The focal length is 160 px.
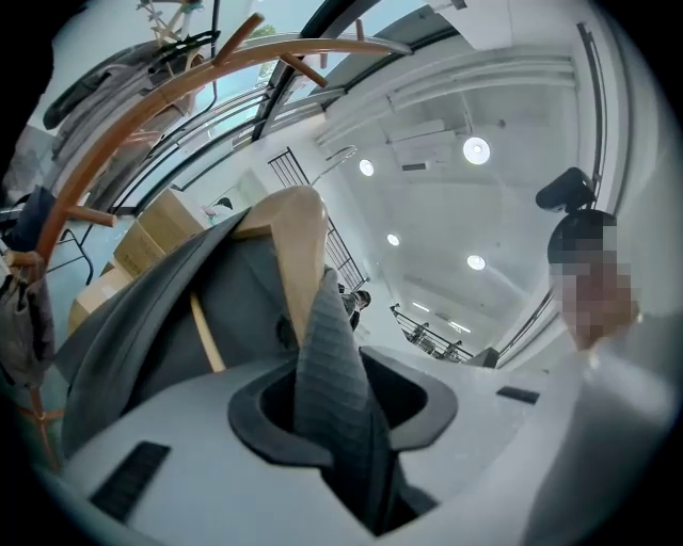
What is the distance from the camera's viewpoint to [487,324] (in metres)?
4.711

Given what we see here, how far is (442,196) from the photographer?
11.760ft

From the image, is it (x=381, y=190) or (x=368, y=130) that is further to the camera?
(x=381, y=190)

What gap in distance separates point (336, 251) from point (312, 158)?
3473mm

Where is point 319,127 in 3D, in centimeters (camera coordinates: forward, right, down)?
(365.9, -59.3, -408.5)

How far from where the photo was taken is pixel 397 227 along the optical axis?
5579 mm

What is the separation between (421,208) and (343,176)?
3.101 m

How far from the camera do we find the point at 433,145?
9.067 ft

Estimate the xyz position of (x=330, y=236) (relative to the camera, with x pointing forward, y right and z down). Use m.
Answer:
(5.930, -0.383, -1.297)

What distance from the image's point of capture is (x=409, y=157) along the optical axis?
3443mm

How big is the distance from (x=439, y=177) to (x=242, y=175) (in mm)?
5117

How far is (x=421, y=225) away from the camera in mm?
4748

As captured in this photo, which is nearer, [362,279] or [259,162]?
[259,162]

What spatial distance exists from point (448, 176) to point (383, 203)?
2433 mm

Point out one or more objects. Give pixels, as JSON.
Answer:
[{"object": "hanger", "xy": [301, 251]}, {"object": "garment", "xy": [335, 363]}]

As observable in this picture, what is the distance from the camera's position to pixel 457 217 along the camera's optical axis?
3610mm

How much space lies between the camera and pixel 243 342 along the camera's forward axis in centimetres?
11.0

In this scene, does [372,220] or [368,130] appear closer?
[368,130]
